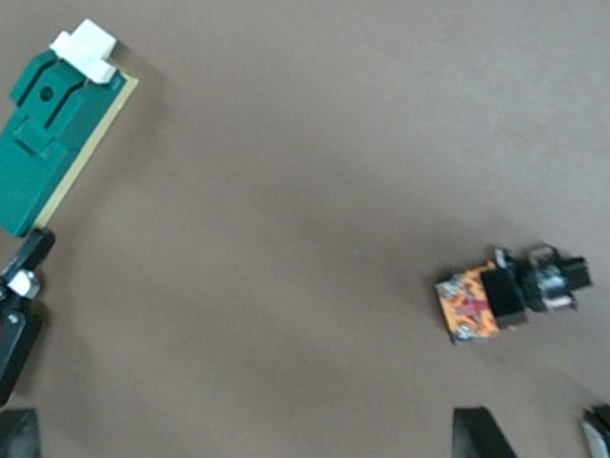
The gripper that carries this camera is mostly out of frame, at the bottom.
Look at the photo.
Moving straight along its axis, the tool tip reaches the level of the load switch at 55,132 after 24.3 cm.
The side of the gripper that the load switch at 55,132 is on is the left.
The gripper's vertical error to the load switch at 55,132, expressed in its own frame, is 5.9 cm up.
